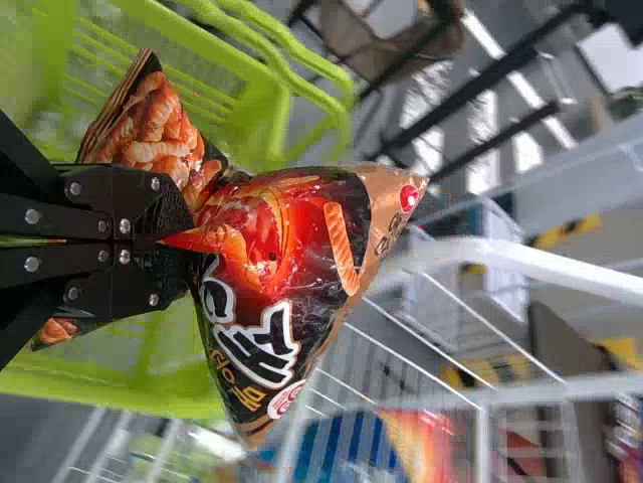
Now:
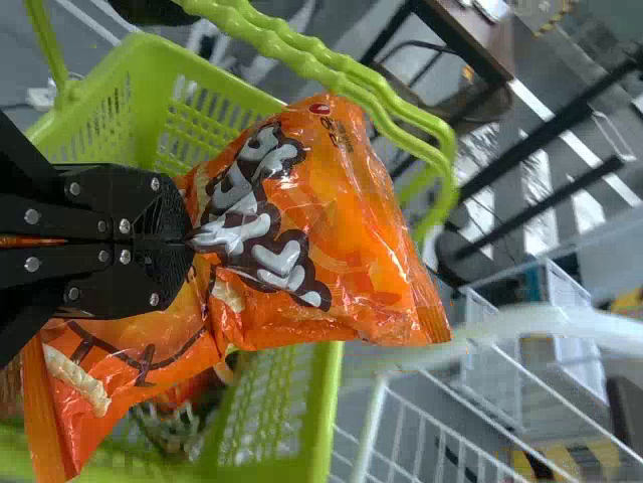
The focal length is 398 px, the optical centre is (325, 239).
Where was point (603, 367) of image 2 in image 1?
[528, 295]
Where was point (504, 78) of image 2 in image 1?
[455, 14]
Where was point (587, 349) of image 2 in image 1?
[515, 280]
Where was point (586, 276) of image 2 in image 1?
[519, 213]
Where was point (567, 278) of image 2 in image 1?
[502, 215]
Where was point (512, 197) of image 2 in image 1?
[459, 137]
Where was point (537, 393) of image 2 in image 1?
[469, 319]
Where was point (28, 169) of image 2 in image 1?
on the gripper
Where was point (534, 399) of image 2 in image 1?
[467, 324]
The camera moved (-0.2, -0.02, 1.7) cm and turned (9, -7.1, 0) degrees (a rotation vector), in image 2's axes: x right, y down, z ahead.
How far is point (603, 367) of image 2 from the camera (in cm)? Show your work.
Same point in image 1: (528, 295)
Lens distortion: small
Corrected for the turn = (528, 295) rotated by (-9, 7.1, 0) degrees = (604, 368)
Shift in x = 604 − 603 = 1 px, too small to triangulate
Estimated depth ≈ 148.4 cm
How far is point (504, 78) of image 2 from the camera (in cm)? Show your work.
Same point in image 1: (455, 14)
Lens distortion: small
Corrected for the turn = (455, 14) rotated by (-9, 7.1, 0) degrees = (500, 82)
Shift in x = 500 − 504 = -4 px, too small to triangulate
Estimated depth ≈ 101.3 cm
